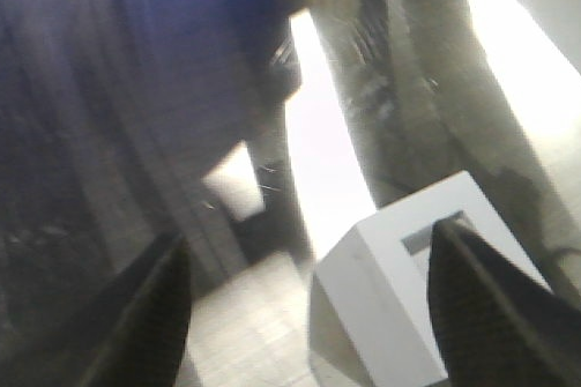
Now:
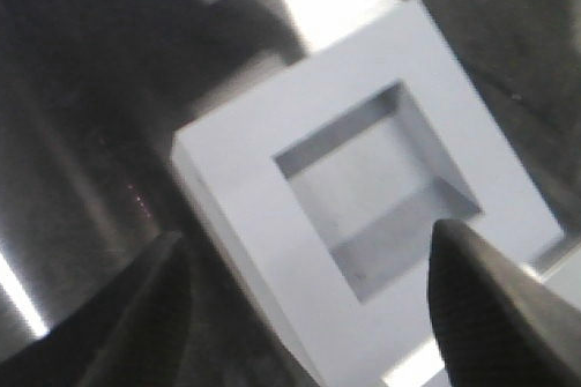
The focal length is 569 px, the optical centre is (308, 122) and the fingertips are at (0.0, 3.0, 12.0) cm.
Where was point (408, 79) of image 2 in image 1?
[465, 209]
